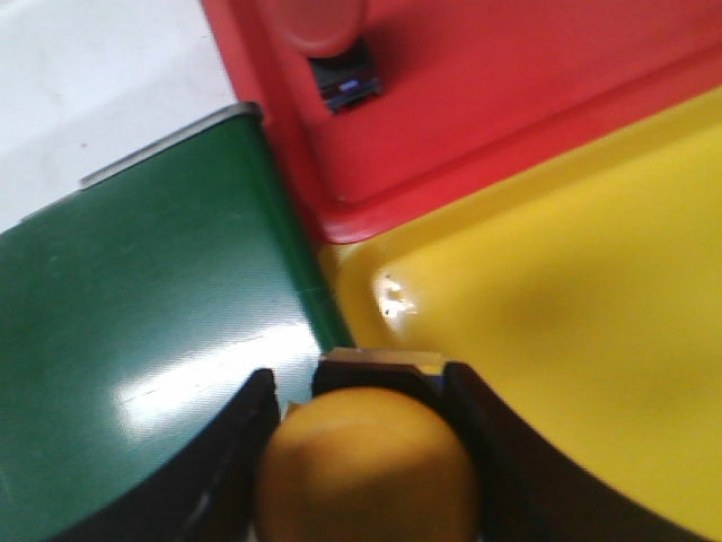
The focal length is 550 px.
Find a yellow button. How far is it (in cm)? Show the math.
Pixel: (368, 469)
Endpoints: (262, 464), (472, 464)
Apparent size = 472 − 262 = 210 px
Real size ≈ 3.3 cm
Depth = focal length × real size ÷ apparent size = 550 × 3.3 ÷ 210 = 8.6 cm
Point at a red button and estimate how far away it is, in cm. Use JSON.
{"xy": [322, 24], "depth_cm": 22.2}
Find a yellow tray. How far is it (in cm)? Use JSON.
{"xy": [564, 339], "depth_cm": 27.4}
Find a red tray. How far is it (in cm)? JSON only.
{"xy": [508, 102], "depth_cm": 28.3}
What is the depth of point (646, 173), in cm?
27.4
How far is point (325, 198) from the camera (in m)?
0.28
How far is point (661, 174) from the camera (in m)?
0.27
